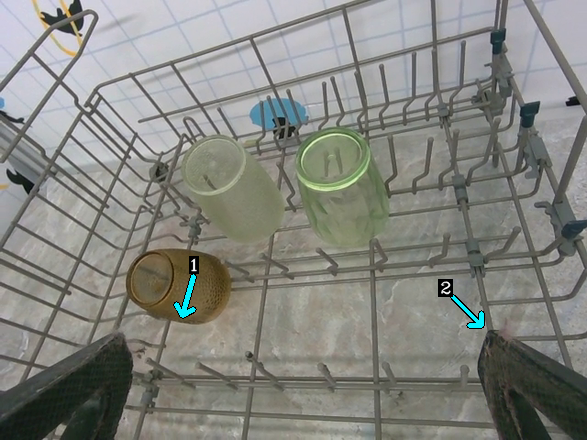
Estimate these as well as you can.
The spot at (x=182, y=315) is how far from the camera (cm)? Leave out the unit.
33

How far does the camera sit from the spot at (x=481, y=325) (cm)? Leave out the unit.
31

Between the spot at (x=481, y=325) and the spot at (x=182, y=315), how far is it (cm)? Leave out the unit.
27

